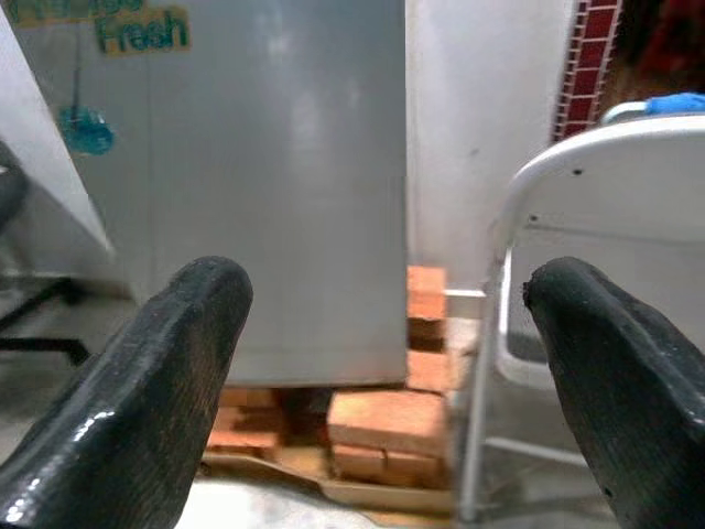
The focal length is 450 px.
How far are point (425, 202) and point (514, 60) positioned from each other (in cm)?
34.6

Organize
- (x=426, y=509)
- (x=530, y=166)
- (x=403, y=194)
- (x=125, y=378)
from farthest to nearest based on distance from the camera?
(x=426, y=509) > (x=403, y=194) > (x=530, y=166) > (x=125, y=378)

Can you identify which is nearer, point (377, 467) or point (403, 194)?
point (403, 194)

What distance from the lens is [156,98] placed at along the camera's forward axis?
1.779ft

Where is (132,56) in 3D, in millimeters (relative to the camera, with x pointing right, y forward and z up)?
(-255, 515, 236)

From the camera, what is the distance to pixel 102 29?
501 mm

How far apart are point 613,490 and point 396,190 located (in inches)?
21.42

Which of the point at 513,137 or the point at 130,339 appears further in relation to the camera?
the point at 513,137

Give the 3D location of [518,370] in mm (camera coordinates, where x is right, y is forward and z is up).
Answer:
(230, 611, -154)

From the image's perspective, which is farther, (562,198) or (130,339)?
(562,198)

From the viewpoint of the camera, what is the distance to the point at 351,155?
57.6 centimetres

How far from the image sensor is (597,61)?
82.6cm

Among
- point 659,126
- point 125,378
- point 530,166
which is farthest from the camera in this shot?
point 530,166

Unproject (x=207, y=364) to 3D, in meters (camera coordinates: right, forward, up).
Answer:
(-0.025, 0.079, -0.019)

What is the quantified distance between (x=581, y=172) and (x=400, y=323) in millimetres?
390

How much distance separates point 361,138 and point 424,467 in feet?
1.93

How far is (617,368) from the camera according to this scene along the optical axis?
71 mm

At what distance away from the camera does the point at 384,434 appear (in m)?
0.77

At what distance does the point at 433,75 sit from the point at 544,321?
0.90m

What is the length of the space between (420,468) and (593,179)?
0.60 metres

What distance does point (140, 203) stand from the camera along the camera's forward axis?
24.88 inches

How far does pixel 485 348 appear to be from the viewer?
664 mm

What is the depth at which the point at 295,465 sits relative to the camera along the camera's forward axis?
35.74 inches
